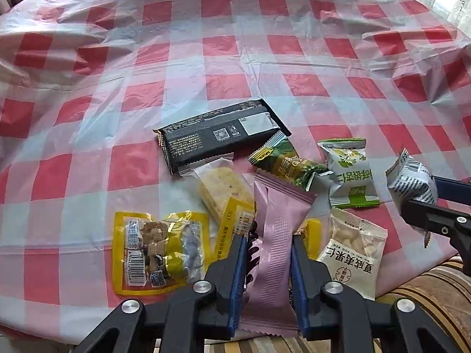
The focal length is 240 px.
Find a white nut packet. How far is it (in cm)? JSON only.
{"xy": [409, 179], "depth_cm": 14.8}
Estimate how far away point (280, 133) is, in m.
0.247
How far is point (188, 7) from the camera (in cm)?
34.4
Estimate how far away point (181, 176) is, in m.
0.218
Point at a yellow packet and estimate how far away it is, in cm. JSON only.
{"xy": [156, 256], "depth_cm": 16.6}
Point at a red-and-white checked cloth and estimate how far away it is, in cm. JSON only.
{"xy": [130, 47], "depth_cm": 31.6}
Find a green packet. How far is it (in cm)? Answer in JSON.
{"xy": [277, 158], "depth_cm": 22.3}
